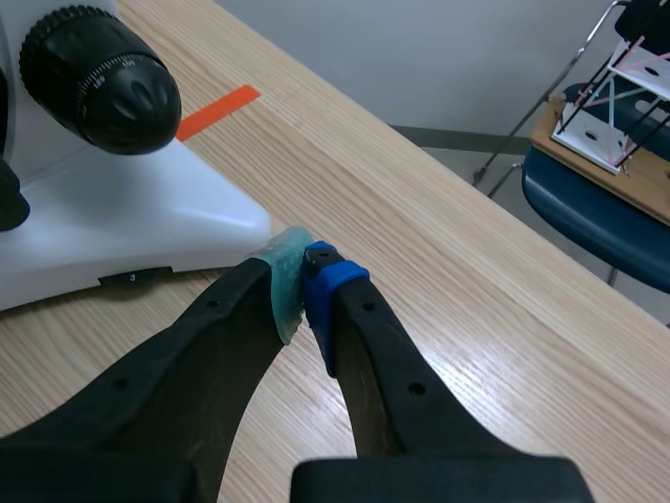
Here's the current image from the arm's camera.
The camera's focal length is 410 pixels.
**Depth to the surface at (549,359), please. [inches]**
Approx. 12.1 in.

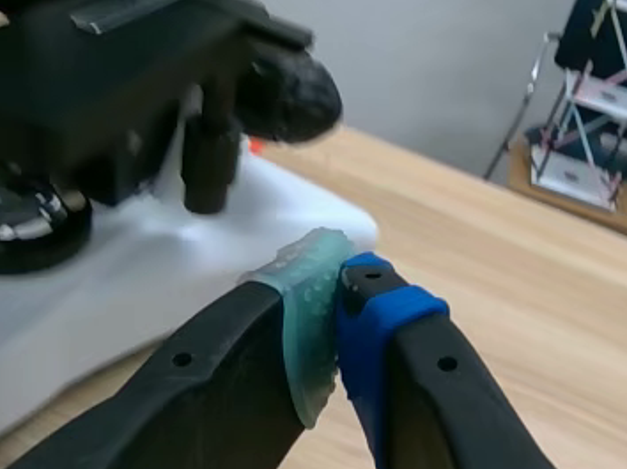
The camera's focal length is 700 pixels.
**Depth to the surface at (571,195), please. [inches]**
Approx. 45.7 in.

